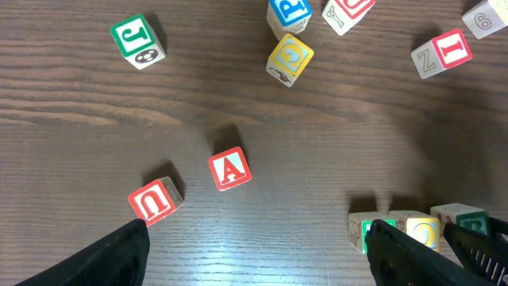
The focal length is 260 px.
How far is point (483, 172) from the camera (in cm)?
25.8
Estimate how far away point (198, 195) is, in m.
0.244
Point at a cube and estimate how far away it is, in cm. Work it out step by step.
Location: (230, 168)
Edge pixels: (222, 151), (236, 185)
Span in pixels = sqrt((236 - 222)**2 + (185 - 151)**2) = 37 px
Actual span ~ 3.1 cm
Distance from the camera = focal length * actual span / span in pixels = 260 * 3.1 / 37 = 21.8 cm
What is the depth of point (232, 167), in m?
0.216
